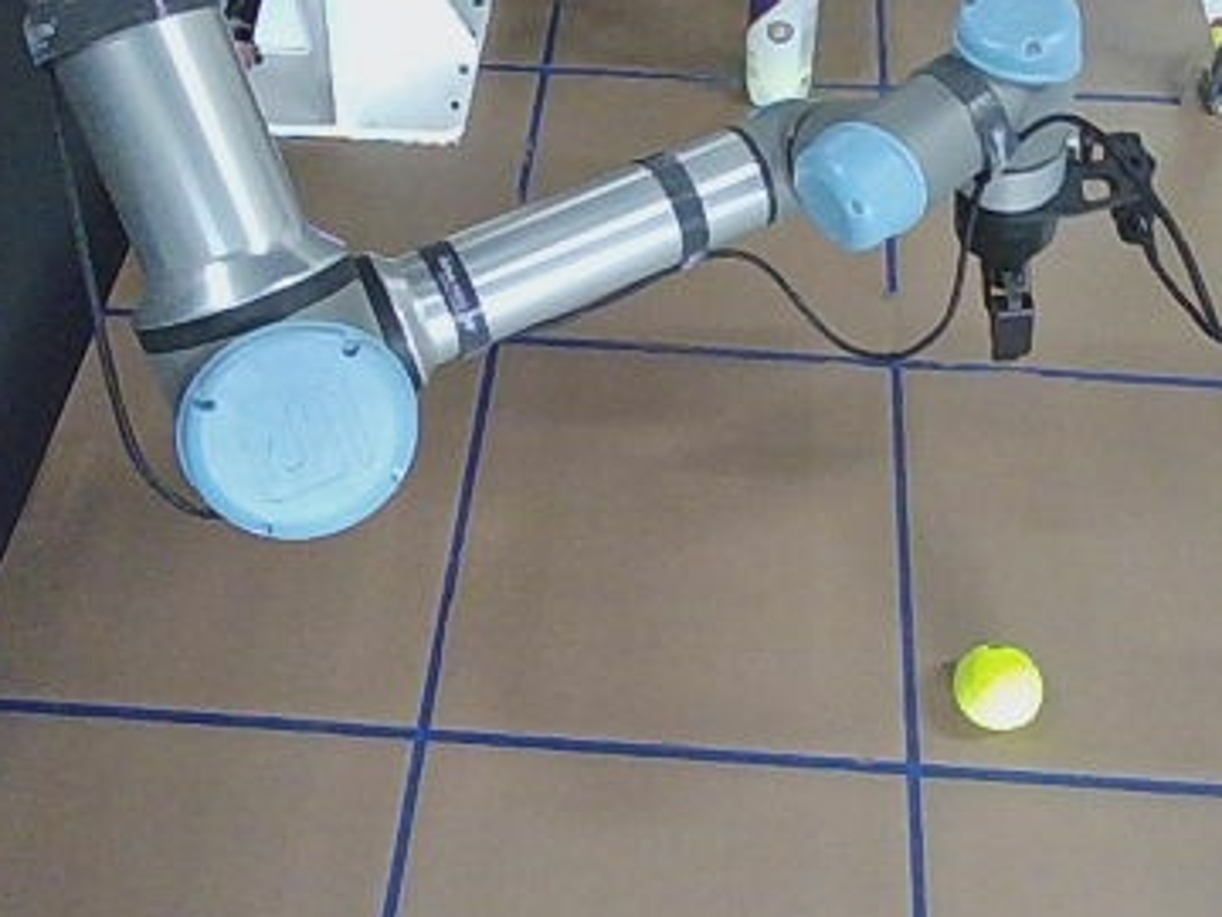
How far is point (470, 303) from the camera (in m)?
0.796
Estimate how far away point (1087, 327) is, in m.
1.264
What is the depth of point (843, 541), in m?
1.126
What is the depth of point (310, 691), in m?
1.044
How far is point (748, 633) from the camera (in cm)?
107.3
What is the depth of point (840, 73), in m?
1.478
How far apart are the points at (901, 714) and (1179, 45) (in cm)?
92.9
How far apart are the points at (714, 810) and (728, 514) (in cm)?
26.6
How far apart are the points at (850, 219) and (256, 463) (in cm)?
37.2
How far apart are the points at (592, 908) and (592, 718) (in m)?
0.147
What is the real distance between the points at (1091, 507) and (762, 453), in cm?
30.4
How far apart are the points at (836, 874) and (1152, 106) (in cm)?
95.5
